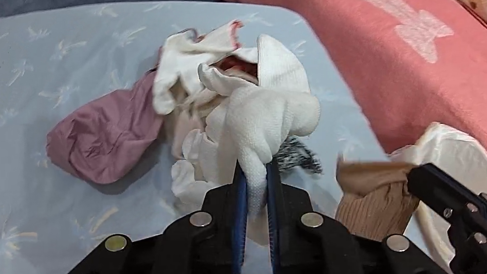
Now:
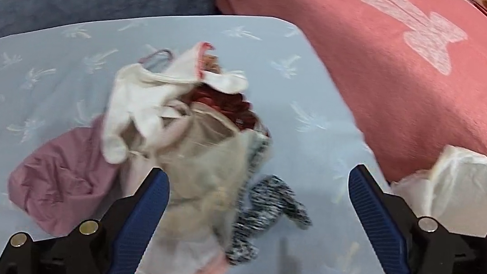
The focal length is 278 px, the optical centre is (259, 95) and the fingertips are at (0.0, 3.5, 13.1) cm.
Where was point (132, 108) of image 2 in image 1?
[179, 69]
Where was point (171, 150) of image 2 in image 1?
[208, 106]
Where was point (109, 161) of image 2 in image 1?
[158, 112]
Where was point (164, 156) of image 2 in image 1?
[204, 111]
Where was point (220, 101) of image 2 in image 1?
[247, 69]
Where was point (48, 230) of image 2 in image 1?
[94, 179]
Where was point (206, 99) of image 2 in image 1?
[236, 66]
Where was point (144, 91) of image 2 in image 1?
[185, 57]
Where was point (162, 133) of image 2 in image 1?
[203, 92]
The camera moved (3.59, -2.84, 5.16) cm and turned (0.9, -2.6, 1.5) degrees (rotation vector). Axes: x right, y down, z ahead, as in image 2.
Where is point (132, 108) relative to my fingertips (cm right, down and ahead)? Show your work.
Match in image 1: (179, 69)
Lens distortion: too large to triangulate
Estimated depth ≈ 20.0 cm
Right of the camera ≈ -9.9 cm
Down from the camera ≈ 1.1 cm
Offset = (right, down, depth) − fingertips = (-9.9, 1.1, 20.0) − (0.0, 3.5, 13.1) = (-9.9, -2.4, 6.9) cm
Would closing now pinch that exact spot? no
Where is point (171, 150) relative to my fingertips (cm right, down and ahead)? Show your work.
Match in image 1: (208, 106)
Lens distortion: too large to triangulate
Estimated depth ≈ 19.8 cm
Right of the camera ≈ -6.6 cm
Down from the camera ≈ 4.1 cm
Offset = (right, down, depth) − fingertips = (-6.6, 4.1, 19.8) − (0.0, 3.5, 13.1) = (-6.6, 0.6, 6.7) cm
Would closing now pinch that exact spot? no
